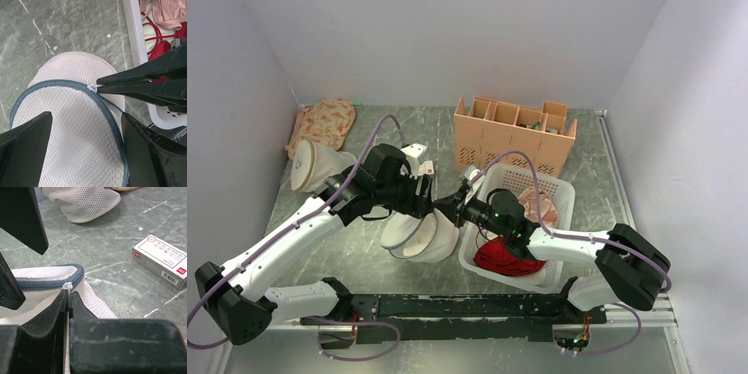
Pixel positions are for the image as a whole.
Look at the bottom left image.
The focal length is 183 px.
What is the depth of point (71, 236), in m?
0.476
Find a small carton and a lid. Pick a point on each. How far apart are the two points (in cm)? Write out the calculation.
Small carton: at (166, 260), depth: about 33.1 cm
Lid: at (40, 275), depth: about 15.4 cm
Gap in the image plane: about 19.5 cm
Depth gap = 33.1 - 15.4 = 17.7 cm
Distance = sqrt(gap in the image plane^2 + depth gap^2) = sqrt(19.5^2 + 17.7^2) = 26.3 cm
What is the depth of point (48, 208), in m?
0.583
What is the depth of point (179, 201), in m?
0.480
